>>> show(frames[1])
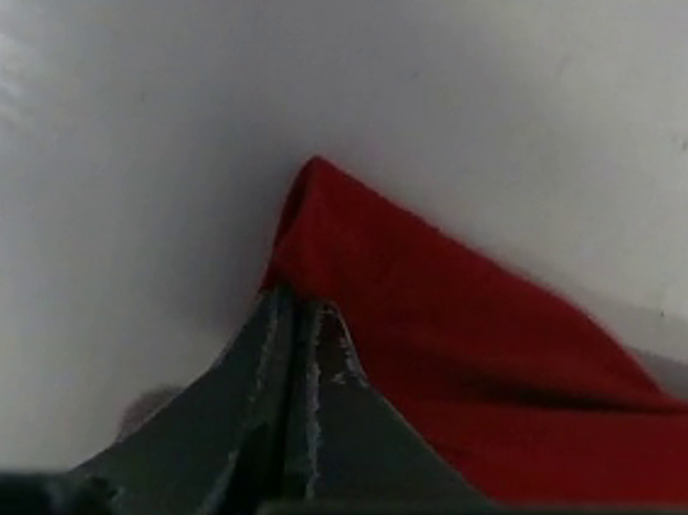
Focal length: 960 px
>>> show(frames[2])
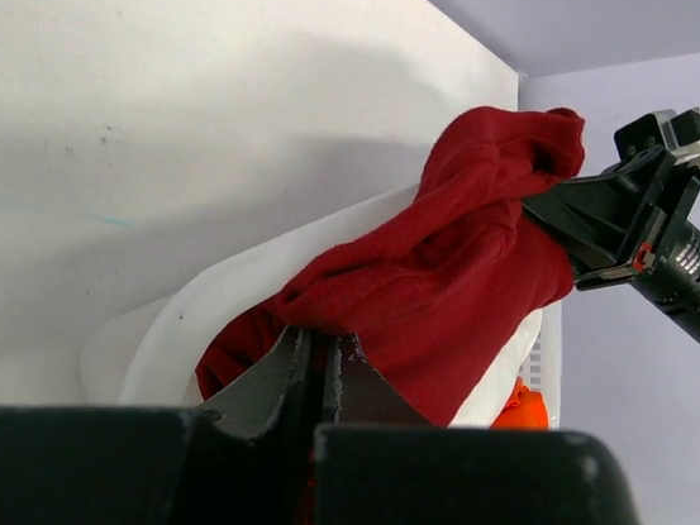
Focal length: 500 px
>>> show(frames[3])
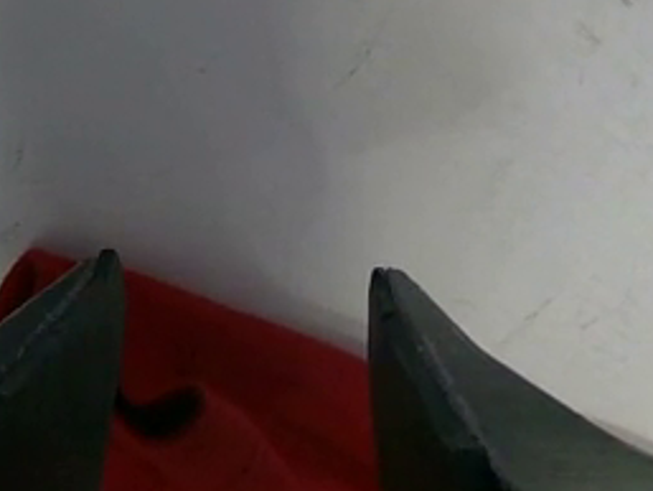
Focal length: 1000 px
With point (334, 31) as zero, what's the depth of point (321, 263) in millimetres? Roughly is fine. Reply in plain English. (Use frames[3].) About 30 mm.
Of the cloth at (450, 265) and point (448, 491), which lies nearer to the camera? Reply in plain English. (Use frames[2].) That would be point (448, 491).
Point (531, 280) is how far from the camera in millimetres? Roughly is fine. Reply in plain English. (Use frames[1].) It's about 182 mm away.
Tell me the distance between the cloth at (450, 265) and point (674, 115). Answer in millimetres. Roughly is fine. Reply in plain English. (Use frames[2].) They're about 328 mm apart.
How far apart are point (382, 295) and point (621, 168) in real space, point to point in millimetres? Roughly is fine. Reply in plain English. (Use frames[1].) Roughly 49 mm.
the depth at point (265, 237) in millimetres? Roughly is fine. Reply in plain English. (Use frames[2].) Approximately 267 mm.
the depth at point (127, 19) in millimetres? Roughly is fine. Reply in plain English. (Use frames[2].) Close to 197 mm.
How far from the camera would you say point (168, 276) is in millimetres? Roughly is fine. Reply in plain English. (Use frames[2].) Looks like 219 mm.
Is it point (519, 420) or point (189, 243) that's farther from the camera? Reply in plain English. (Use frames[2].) Point (519, 420) is deeper.
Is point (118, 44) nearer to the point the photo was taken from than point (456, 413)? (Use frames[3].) no
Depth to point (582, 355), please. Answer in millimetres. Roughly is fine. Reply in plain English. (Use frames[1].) Roughly 190 mm from the viewpoint.
